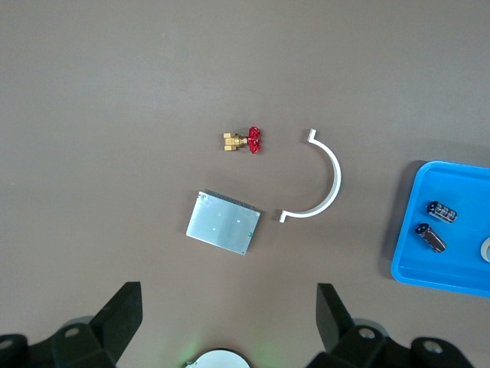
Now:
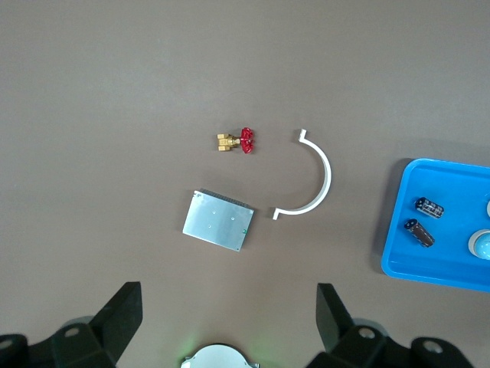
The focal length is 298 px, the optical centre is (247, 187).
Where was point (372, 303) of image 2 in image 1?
[380, 309]
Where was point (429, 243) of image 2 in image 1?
[441, 248]
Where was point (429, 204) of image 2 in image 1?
[442, 208]
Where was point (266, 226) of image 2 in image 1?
[273, 229]
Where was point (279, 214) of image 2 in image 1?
[287, 216]
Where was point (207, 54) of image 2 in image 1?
[213, 49]
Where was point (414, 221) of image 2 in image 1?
[426, 226]
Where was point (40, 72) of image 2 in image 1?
[40, 66]
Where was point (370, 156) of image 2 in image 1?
[382, 157]
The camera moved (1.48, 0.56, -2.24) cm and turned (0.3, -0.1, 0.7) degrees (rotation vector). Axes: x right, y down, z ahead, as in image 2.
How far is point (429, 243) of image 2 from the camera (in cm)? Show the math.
Same point in image 1: (441, 248)
Lens distortion: small
Corrected for the turn = (441, 248) rotated by (-0.3, 0.1, -0.7) degrees = (443, 247)
Shift in x = 443 - 429 = 14 px
Pixels from centre = 443 - 247 = 196 px
Depth = (focal length * move right - pixels from centre * move ahead) / shift = (298 * 1.48 - 196 * (-2.24)) / 14 = (441.04 - (-439.04)) / 14 = 880.08 / 14 = 62.9 cm
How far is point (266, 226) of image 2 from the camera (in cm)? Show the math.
Same point in image 1: (273, 229)
Lens distortion: small
Corrected for the turn = (273, 229) rotated by (-0.3, 0.1, -0.7) degrees = (274, 230)
Shift in x = 274 - 266 = 8 px, too small to triangulate
Depth by eye: about 66.4 cm
